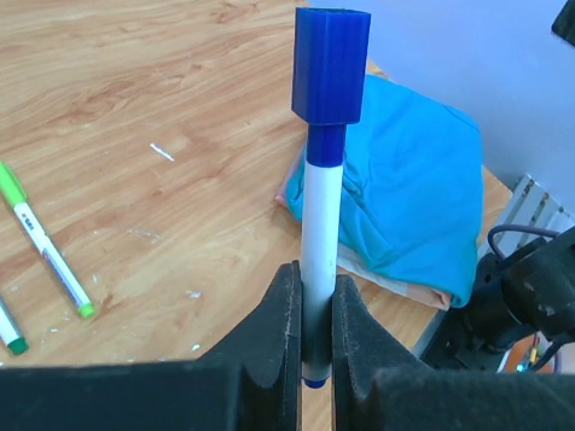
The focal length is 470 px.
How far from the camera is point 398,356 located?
0.264 ft

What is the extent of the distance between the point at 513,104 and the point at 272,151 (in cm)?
38.0

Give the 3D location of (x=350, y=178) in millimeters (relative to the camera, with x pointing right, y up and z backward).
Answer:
(64, 37, -472)

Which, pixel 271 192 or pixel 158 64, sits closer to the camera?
pixel 271 192

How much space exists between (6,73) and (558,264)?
497 millimetres

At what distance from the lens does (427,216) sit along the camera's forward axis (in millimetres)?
496

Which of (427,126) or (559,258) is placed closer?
(559,258)

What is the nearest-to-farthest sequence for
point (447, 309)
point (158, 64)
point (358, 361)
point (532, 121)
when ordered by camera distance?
point (358, 361) → point (447, 309) → point (158, 64) → point (532, 121)

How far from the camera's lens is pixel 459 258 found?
0.465 meters

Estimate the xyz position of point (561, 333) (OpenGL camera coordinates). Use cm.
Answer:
(22.2, -9.6, -36.4)

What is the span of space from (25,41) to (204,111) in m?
0.172

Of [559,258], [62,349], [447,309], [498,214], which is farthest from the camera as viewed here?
[498,214]

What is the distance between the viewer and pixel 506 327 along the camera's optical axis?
0.424 m

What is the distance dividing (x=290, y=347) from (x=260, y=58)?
541mm

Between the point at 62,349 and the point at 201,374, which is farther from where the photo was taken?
the point at 62,349

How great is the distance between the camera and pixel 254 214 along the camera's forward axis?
1.472ft

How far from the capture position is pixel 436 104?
61.2cm

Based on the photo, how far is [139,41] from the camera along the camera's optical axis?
0.517m

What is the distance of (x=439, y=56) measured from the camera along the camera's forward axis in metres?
0.680

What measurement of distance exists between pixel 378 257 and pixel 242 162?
16.8cm

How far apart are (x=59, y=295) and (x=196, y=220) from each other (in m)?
0.124

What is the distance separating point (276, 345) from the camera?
87mm

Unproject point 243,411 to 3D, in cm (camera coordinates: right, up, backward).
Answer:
(-0.4, -1.6, -4.0)
